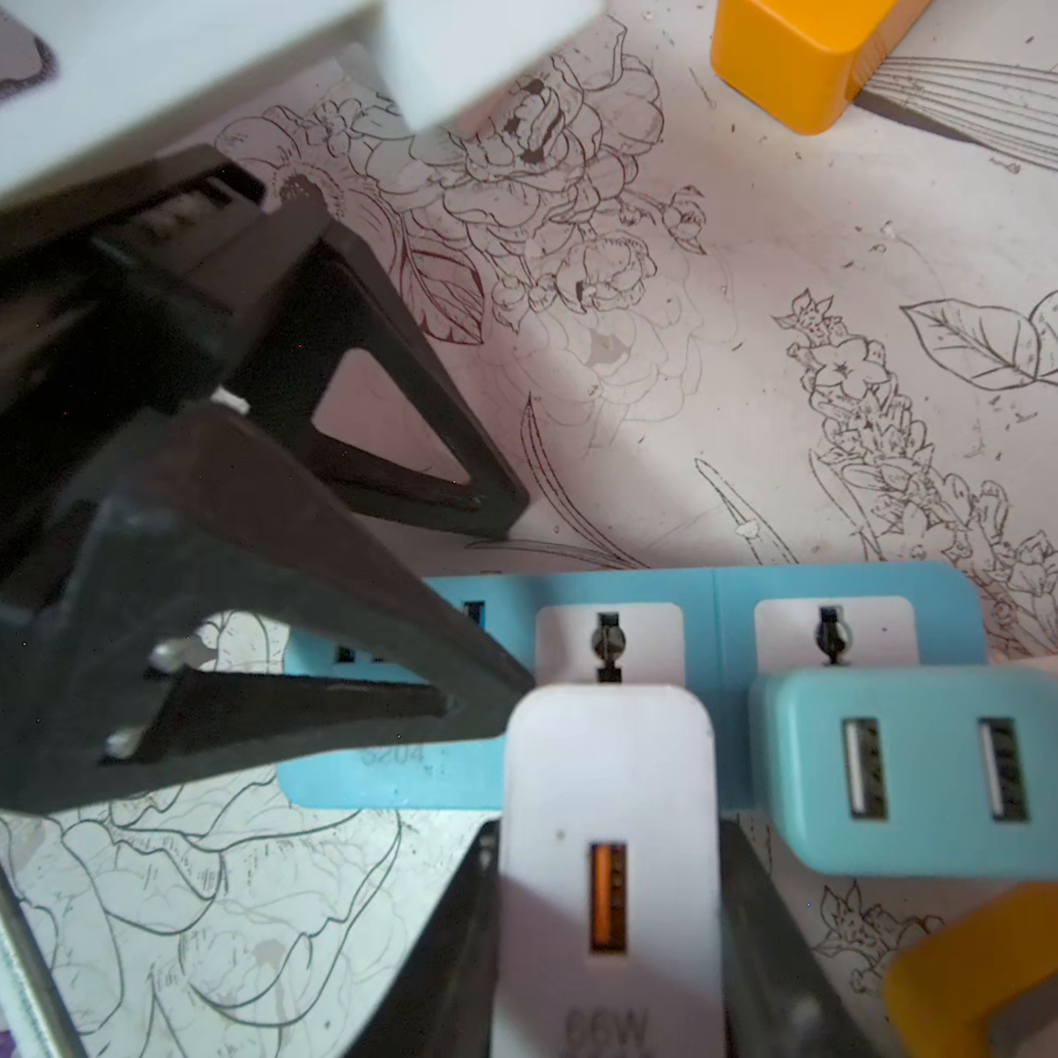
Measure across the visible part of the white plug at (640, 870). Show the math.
True size ~ 2.7 cm
Opposite edges: (499, 870), (718, 870)
Size in the image = 718 - 499 = 219 px
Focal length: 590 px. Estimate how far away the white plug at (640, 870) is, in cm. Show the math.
Distance = focal length * true size / size in the image = 590 * 2.7 / 219 = 7.3 cm
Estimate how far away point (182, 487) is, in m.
0.064
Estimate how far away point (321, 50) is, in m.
0.069
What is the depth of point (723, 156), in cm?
20.1
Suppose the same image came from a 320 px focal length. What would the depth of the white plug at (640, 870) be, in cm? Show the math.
Distance = focal length * true size / size in the image = 320 * 2.7 / 219 = 3.9 cm
